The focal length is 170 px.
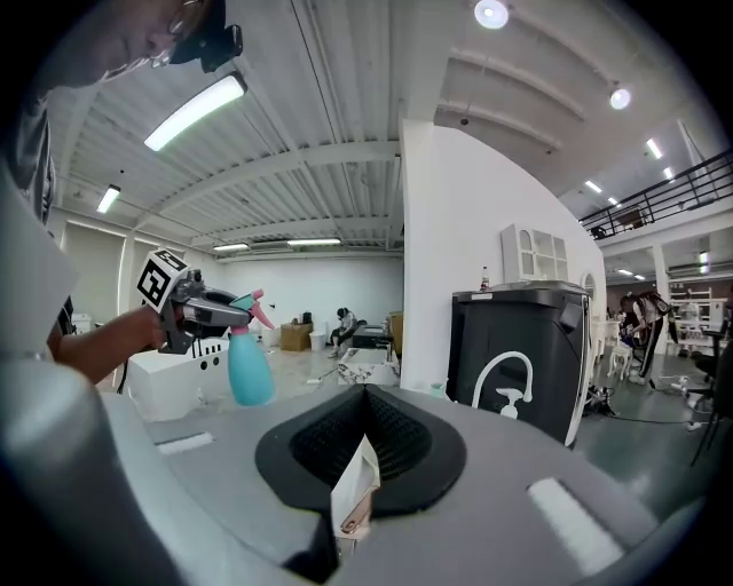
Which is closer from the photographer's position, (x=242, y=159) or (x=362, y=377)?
(x=362, y=377)

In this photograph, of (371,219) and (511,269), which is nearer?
(511,269)

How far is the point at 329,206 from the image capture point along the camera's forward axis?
283.0cm

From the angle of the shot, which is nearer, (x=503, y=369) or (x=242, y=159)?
(x=503, y=369)

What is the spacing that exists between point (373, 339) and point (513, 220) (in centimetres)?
248.7

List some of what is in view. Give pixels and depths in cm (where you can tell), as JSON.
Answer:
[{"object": "bottle", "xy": [250, 362], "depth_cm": 25.4}, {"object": "small white packet", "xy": [355, 495]}]

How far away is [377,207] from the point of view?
286.4cm

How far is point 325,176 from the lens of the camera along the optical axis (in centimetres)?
204.6

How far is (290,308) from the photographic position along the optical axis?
4722mm

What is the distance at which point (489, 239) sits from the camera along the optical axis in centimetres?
183.1

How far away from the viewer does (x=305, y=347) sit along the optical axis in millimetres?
4264

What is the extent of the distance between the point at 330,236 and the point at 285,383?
3.132 meters

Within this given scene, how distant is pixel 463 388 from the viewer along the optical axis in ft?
2.696

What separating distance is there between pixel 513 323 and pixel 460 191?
6.673ft

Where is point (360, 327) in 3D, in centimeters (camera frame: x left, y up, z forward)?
(11.1, -49.8, 283.6)

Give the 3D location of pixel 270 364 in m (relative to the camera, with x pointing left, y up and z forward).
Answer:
(1.888, -1.312, 3.034)

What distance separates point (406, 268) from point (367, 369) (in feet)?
2.586

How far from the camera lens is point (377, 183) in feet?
7.227
